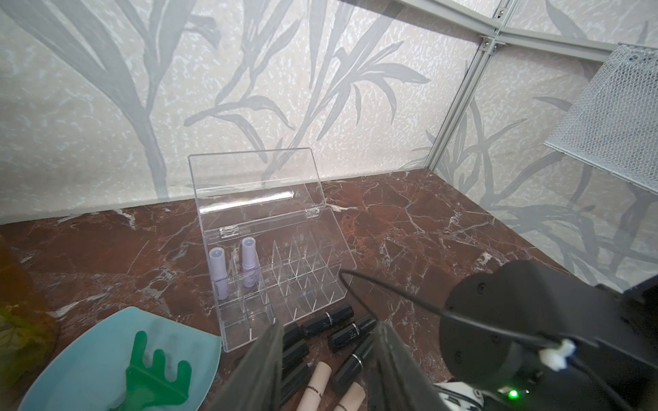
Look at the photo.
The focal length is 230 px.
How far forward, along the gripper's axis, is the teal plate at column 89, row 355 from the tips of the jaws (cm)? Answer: 8.4 cm
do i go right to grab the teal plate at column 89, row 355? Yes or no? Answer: no
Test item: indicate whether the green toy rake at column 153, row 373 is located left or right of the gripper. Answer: left
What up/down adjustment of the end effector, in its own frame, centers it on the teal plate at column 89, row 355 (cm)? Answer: down 15.1 cm
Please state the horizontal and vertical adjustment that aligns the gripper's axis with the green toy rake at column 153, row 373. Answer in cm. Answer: left 17.7 cm, then down 16.2 cm
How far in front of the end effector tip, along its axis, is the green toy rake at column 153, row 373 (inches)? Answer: 2.9 in
